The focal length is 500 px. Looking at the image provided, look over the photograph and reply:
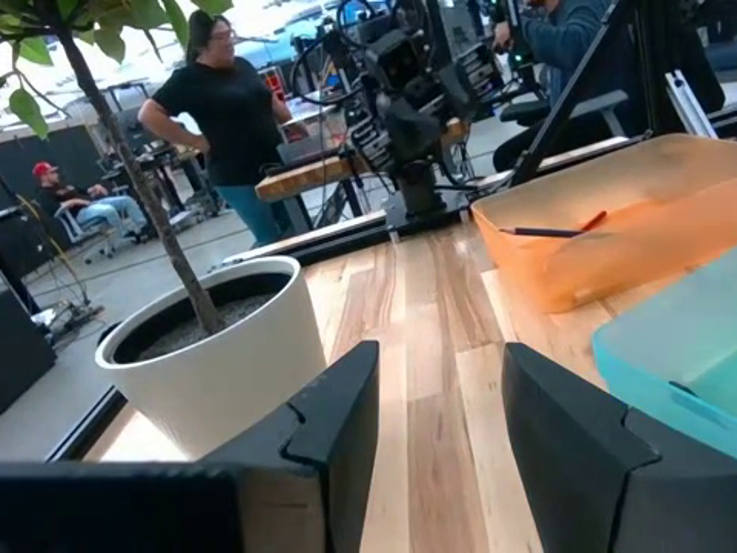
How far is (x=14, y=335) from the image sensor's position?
10.425ft

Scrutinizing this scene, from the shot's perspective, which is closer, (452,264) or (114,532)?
(114,532)

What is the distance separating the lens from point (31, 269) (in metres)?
4.147

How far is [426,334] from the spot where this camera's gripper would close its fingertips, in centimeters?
37.0

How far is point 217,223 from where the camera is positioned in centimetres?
539.7

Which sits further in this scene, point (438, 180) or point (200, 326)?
point (438, 180)

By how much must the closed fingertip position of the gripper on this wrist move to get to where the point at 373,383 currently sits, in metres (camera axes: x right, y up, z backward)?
(-0.017, 0.000, 0.017)

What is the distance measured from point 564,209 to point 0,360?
3.464m

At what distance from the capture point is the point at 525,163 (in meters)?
0.695

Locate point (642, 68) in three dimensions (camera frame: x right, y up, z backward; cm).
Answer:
(37.2, 28.3, -64.8)

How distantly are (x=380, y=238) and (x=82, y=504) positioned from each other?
0.729m

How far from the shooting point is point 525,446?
3.51 inches

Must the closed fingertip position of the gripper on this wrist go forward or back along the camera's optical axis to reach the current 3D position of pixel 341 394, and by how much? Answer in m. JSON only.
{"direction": "back", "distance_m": 0.030}

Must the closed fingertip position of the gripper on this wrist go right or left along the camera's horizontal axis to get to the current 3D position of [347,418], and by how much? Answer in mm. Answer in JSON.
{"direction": "left", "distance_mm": 21}

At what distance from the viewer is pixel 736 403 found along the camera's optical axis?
0.904ft

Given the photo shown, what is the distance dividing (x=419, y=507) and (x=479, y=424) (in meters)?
0.073

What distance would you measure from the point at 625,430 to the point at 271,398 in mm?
257

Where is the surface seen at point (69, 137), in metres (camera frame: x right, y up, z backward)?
(-2.796, 1.306, -4.857)

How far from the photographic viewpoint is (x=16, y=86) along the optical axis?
11.43 inches

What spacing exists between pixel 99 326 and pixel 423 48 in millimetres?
3964

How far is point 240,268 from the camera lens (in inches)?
15.19

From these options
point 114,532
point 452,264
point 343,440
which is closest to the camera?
point 114,532

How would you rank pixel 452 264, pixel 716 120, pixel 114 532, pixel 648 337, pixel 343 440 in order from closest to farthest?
pixel 114 532 < pixel 343 440 < pixel 648 337 < pixel 452 264 < pixel 716 120

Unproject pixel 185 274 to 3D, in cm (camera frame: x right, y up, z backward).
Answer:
(-11.5, 0.1, -32.2)

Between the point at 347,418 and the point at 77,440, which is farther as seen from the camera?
the point at 77,440

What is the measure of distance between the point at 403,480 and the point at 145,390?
0.165 meters

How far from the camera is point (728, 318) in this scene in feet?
1.022
